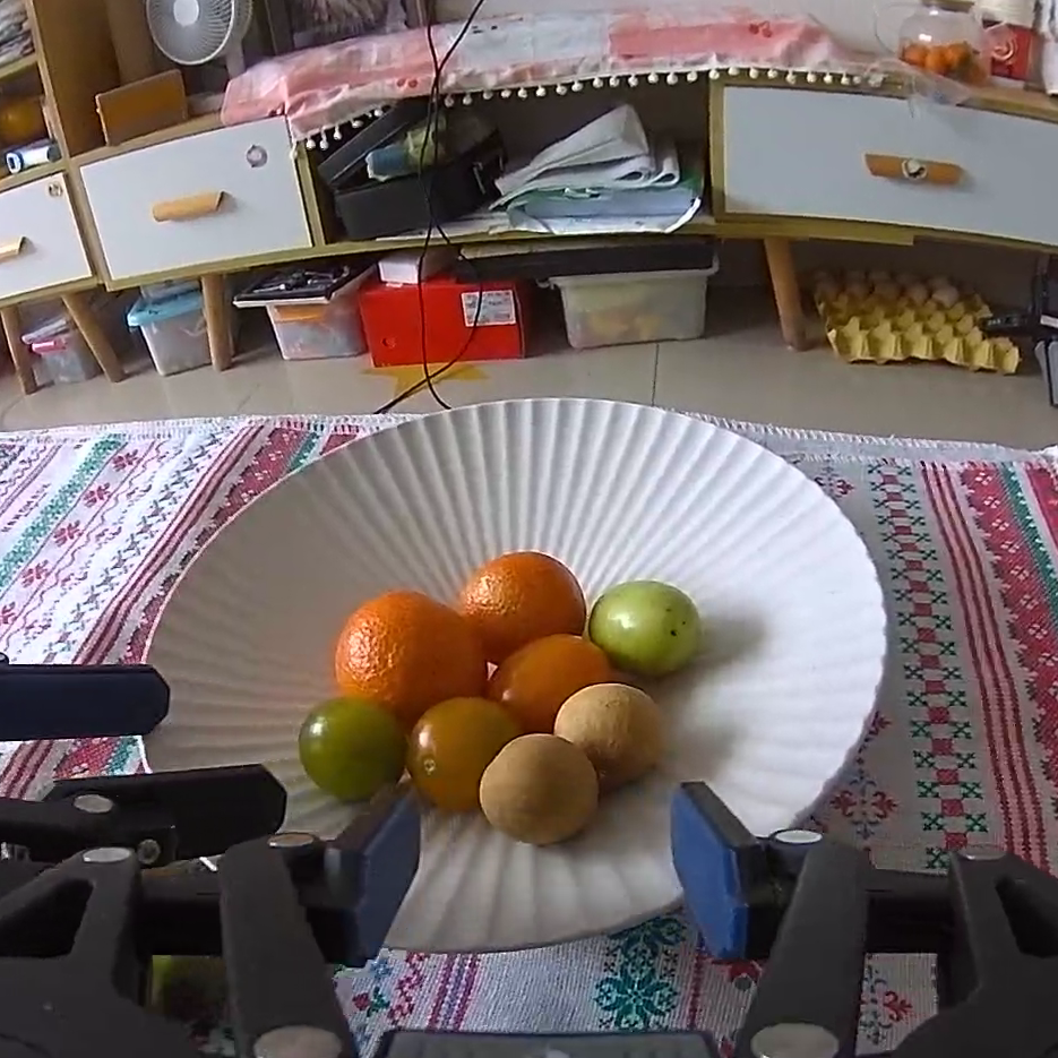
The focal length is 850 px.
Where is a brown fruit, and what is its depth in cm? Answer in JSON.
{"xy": [539, 789], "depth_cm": 18.1}
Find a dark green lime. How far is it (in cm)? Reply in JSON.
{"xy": [350, 746], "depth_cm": 20.1}
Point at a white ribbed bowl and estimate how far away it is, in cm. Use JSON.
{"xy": [777, 540], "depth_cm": 25.2}
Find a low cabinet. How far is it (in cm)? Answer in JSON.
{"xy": [891, 166], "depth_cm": 86.8}
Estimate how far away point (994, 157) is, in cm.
82.7
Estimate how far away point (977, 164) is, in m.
0.837
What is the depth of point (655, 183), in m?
0.944
